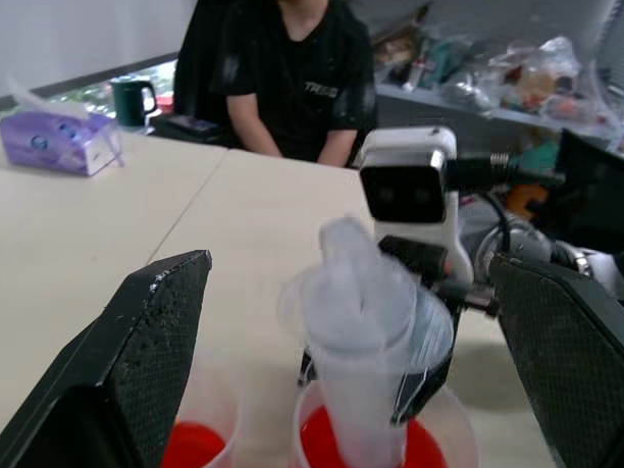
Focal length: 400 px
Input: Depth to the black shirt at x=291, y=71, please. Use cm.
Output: Depth: 104.8 centimetres.
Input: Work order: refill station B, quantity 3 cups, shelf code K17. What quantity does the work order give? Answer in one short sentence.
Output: The work order gives a quantity of 3 cups.
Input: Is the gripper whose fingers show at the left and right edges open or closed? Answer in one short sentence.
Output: The gripper is open.
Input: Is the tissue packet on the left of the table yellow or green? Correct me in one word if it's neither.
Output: Purple
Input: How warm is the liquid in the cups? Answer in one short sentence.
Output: I can't tell the liquid's temperature from a photo.
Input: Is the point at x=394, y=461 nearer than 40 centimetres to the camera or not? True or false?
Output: true
